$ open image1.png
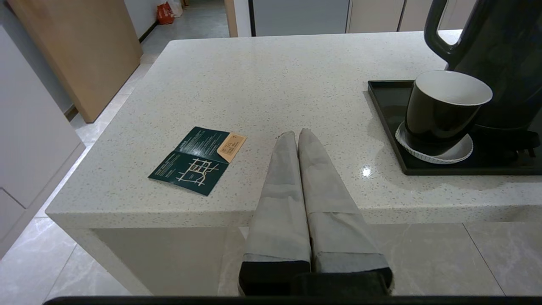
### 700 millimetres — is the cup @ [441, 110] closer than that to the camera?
Yes

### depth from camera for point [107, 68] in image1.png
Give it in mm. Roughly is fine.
2151 millimetres

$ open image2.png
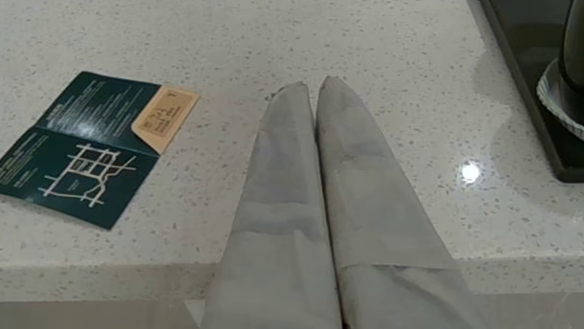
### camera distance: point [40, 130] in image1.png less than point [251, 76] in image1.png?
No

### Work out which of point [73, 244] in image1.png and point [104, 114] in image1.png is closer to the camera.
Point [73, 244] in image1.png

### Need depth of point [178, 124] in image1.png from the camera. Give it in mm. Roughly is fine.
482 millimetres

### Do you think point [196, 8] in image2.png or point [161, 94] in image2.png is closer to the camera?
Point [161, 94] in image2.png

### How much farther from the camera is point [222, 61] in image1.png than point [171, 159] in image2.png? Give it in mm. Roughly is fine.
277 millimetres

